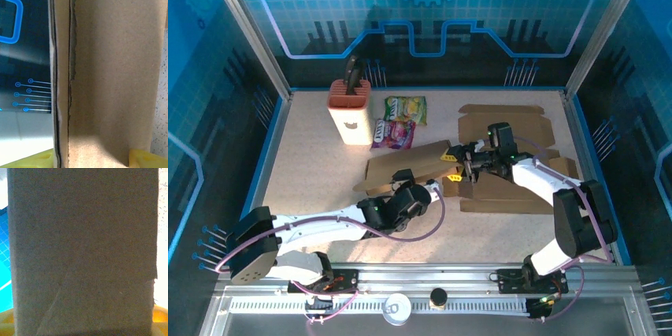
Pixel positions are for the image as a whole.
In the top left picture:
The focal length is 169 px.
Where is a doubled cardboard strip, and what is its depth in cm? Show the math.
Location: (111, 79)
Edges: (72, 93), (155, 98)
Size in pixels = √((155 - 72)² + (98 - 93)²) = 83 px
Physical size ≈ 4.5 cm
Distance from the camera = focal length × physical size / size in pixels = 169 × 4.5 / 83 = 9.2 cm
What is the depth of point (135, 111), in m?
0.089
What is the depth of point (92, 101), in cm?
8.5
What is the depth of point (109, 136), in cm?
8.9
